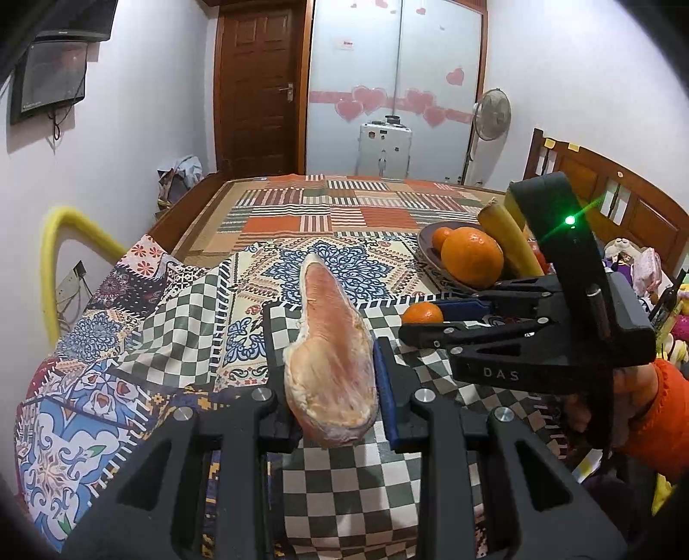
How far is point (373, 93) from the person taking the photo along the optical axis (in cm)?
171.8

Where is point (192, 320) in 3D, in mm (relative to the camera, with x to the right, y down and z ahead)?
(-145, 40, 219)

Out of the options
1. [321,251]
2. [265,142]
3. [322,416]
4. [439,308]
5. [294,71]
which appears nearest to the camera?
[322,416]

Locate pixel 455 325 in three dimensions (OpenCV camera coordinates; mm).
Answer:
(73, 32, 163)

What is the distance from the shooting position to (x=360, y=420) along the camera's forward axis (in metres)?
0.08

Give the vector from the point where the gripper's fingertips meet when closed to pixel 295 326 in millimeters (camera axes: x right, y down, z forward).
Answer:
(-39, 4, 75)

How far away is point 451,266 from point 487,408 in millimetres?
135

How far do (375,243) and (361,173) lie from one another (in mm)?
1599

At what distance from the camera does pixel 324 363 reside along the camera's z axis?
0.09 m

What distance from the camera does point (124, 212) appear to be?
1039 millimetres

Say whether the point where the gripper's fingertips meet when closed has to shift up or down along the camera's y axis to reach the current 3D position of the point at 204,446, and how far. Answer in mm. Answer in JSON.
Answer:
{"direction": "down", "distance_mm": 17}

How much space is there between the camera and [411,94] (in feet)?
5.67

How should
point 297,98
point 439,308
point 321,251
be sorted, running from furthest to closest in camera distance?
1. point 297,98
2. point 321,251
3. point 439,308

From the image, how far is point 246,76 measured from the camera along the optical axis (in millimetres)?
1883

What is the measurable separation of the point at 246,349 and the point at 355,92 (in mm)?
2138

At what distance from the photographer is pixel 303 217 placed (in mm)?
850

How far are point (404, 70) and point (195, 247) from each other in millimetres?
2034

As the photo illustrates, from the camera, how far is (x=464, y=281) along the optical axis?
0.23 m

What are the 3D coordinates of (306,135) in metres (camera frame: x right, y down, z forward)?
(-0.308, -1.122, 1.868)

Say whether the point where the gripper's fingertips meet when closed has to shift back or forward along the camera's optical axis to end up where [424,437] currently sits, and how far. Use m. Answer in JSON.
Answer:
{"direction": "back", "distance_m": 0.066}

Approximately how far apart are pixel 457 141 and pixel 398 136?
0.78 meters

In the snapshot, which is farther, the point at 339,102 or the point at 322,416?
the point at 339,102

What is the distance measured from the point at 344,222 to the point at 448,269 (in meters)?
0.63

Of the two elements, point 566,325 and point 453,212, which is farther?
point 453,212

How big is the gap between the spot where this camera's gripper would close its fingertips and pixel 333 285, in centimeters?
3.2

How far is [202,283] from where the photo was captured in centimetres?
25.3

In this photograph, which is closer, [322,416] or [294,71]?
[322,416]
